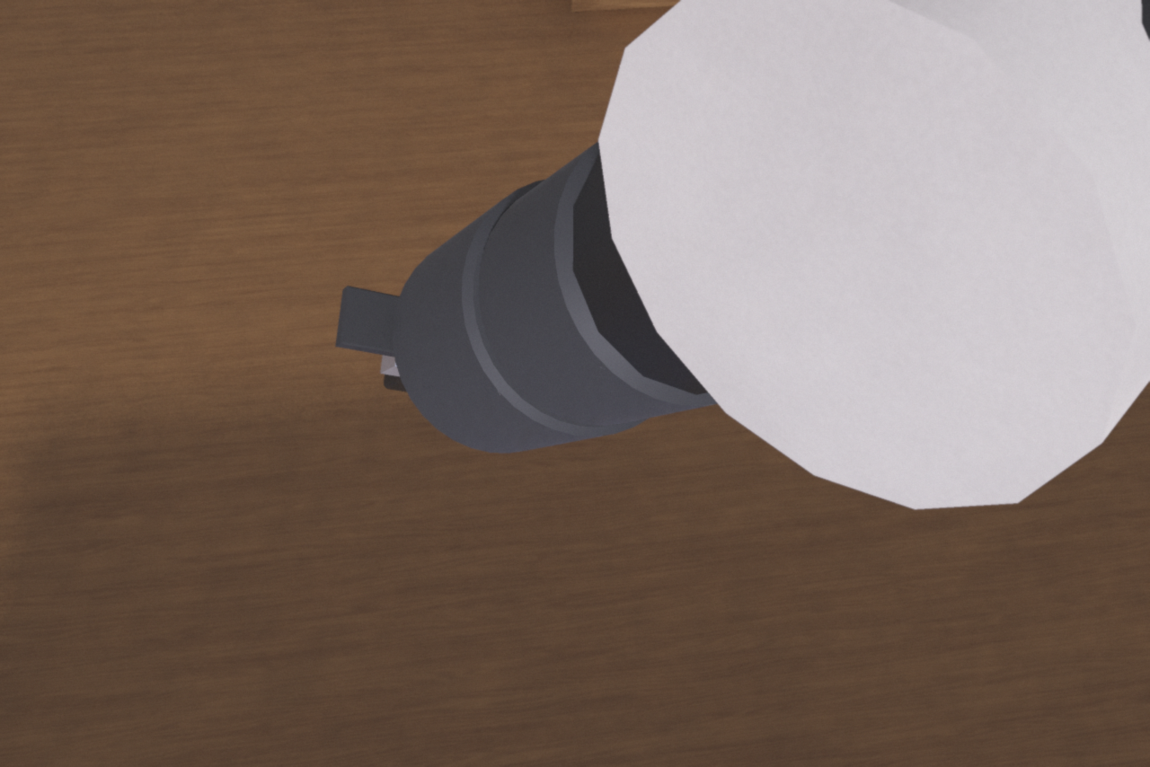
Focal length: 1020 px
- how far away is point <1135, 416> from point <666, 274>
Use centimetres. No need to be exact.
- 179 cm
- Straight-line distance, point <485, 5> to point <673, 295>, in centimetres? No need to be exact.
- 248 cm
- How far does point <597, 171> sit from point <1145, 403>, in centimetres? No need to be exact.
- 178 cm
- Of point <1135, 416> and point <597, 171>, which one is farther from the camera?
- Point <1135, 416>
- What distance separates point <666, 274> from the camera, in centimetres? No need to be exact.
- 14 cm
- Does point <673, 295> lie beyond 8 cm of the camera? (Y/N)
- Y
